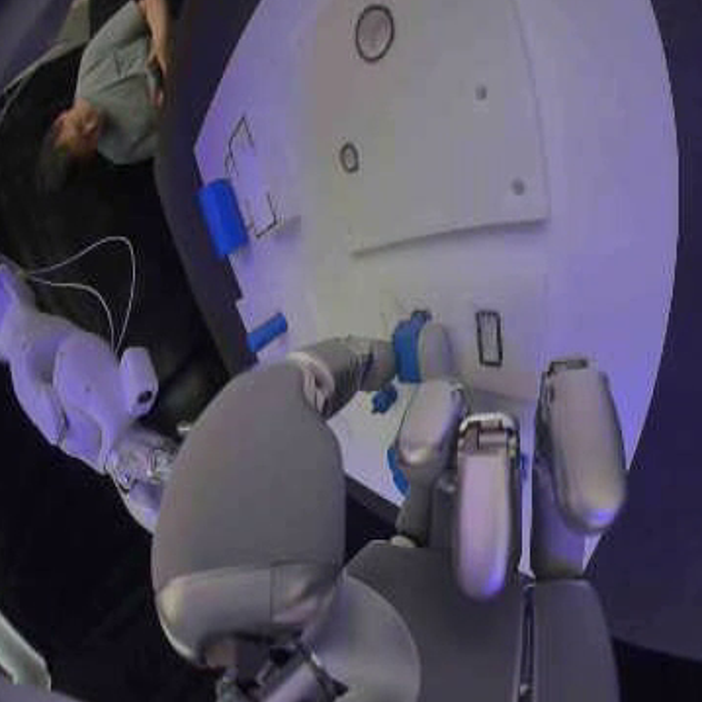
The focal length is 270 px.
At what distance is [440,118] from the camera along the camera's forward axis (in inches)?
3.47

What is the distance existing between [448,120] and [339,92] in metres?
0.062

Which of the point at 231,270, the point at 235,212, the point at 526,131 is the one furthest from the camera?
the point at 231,270

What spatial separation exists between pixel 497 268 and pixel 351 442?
8.16 inches

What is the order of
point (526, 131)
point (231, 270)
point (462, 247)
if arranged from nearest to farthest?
point (526, 131) → point (462, 247) → point (231, 270)

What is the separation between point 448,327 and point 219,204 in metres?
0.216

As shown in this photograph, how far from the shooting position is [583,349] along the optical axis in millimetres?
85

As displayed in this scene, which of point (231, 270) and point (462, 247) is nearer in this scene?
point (462, 247)

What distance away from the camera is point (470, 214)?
9.7 cm

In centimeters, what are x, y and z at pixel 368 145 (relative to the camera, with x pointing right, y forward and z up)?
(0.7, 11.6, 8.0)

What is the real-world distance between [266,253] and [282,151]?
8.1 cm

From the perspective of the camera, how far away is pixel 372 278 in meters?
0.155

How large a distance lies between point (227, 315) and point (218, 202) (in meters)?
0.192

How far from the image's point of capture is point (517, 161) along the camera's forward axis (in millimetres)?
76

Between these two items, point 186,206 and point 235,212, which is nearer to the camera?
point 235,212

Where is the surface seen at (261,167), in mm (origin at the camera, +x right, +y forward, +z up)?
(-62, 162, 100)

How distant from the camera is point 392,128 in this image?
0.104 metres

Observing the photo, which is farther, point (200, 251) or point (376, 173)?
point (200, 251)

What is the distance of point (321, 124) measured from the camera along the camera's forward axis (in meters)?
0.131

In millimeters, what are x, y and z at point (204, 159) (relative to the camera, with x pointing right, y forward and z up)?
(-164, 248, 172)

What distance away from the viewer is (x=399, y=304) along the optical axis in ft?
0.479

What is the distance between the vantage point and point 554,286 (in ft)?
0.284

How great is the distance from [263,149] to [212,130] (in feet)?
0.398
